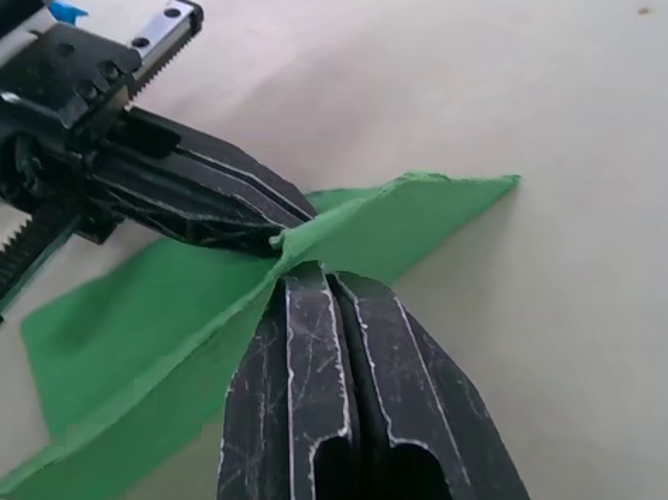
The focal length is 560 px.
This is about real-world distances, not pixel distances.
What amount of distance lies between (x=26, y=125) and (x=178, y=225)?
5.0 centimetres

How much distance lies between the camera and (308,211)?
0.149m

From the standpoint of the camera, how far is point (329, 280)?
0.089 metres

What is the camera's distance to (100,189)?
0.485ft

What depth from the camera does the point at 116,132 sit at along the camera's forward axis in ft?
0.506

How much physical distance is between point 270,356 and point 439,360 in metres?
0.021

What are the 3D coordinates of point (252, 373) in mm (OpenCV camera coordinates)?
(-10, 15, 68)

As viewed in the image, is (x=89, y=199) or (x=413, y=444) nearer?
(x=413, y=444)

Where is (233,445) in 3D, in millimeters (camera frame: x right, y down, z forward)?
(-11, 21, 61)

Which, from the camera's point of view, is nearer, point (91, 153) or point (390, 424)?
point (390, 424)

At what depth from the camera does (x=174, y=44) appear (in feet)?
0.591

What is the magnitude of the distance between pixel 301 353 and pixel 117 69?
4.80 inches

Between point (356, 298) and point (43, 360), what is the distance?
0.486 feet

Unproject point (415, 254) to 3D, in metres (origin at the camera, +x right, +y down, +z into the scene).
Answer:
(0.022, 0.001, 0.154)

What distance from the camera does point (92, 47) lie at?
0.154 metres

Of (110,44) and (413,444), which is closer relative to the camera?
(413,444)

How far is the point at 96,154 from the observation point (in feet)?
0.485

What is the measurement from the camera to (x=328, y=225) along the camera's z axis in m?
0.106

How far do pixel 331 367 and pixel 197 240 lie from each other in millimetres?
93

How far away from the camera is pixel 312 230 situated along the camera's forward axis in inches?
4.06

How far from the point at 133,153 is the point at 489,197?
0.103 meters
